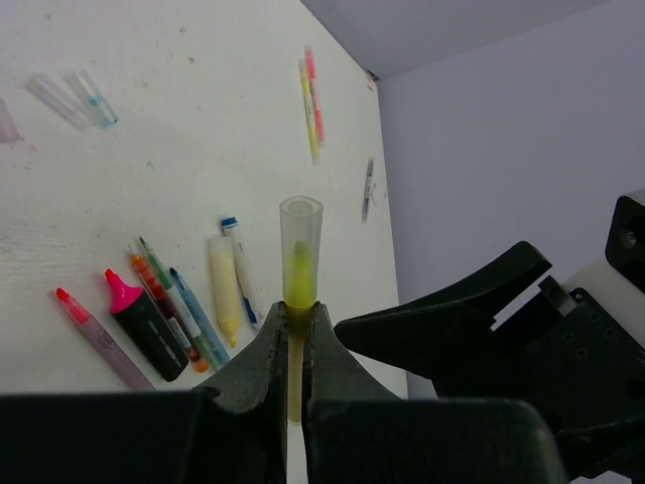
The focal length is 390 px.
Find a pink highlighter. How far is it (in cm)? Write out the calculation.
Location: (133, 310)
Edge pixels: (128, 335), (157, 311)
Apparent size = √((157 - 128)² + (335 - 311)²) = 38 px
Actual size ≈ 2.5 cm
Distance = focal length × actual size / apparent size = 390 × 2.5 / 38 = 25.7 cm
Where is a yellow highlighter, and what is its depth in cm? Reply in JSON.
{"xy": [300, 212], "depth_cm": 12.0}
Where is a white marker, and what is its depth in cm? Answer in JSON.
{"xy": [229, 224], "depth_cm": 37.9}
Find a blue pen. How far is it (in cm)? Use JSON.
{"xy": [188, 297], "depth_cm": 32.5}
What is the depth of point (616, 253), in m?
0.186
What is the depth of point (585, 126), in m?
0.714
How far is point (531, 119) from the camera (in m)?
0.757
